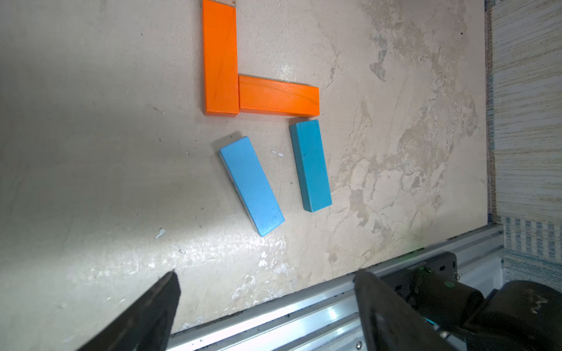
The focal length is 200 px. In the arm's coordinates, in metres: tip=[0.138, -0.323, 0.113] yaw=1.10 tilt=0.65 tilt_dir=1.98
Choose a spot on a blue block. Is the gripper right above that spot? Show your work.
Blue block: at (238, 156)
Where the gripper would land: (228, 231)
Error right in the picture ≈ 0.005 m
Error up in the picture ≈ 0.064 m
Picture right, in the arm's axes = (cos(yaw), sin(yaw)) = (cos(1.10), sin(1.10)) = (0.454, 0.891)
Picture up, in the arm's axes = (-sin(yaw), cos(yaw)) = (-0.891, 0.454)
Move = error right × picture right + error up × picture up = 0.005 × (0.454, 0.891) + 0.064 × (-0.891, 0.454) = (-0.055, 0.034) m
Goal = tip + move = (0.138, -0.323) + (-0.055, 0.034) = (0.083, -0.289) m
Length of the move = √((-0.055)² + 0.034²) = 0.065 m
Lined up (within 0.02 m)? 0.065 ≥ 0.02, so no
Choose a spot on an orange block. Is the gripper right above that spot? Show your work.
Orange block: at (268, 96)
Where the gripper would land: (228, 231)
Error right in the picture ≈ 0.034 m
Error up in the picture ≈ 0.117 m
Picture right, in the arm's axes = (cos(yaw), sin(yaw)) = (cos(1.10), sin(1.10)) = (0.454, 0.891)
Picture up, in the arm's axes = (-sin(yaw), cos(yaw)) = (-0.891, 0.454)
Move = error right × picture right + error up × picture up = 0.034 × (0.454, 0.891) + 0.117 × (-0.891, 0.454) = (-0.089, 0.083) m
Goal = tip + move = (0.138, -0.323) + (-0.089, 0.083) = (0.049, -0.240) m
Length of the move = √((-0.089)² + 0.083²) = 0.122 m
Lined up (within 0.02 m)? 0.122 ≥ 0.02, so no
